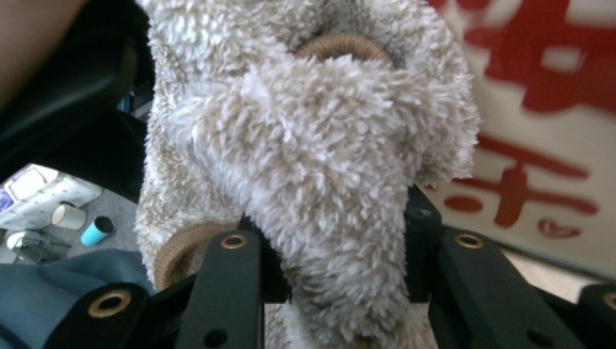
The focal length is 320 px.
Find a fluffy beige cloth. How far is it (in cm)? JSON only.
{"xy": [294, 141], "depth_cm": 7.4}
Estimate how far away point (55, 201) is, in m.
1.292
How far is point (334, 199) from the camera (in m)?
0.073
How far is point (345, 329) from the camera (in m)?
0.076
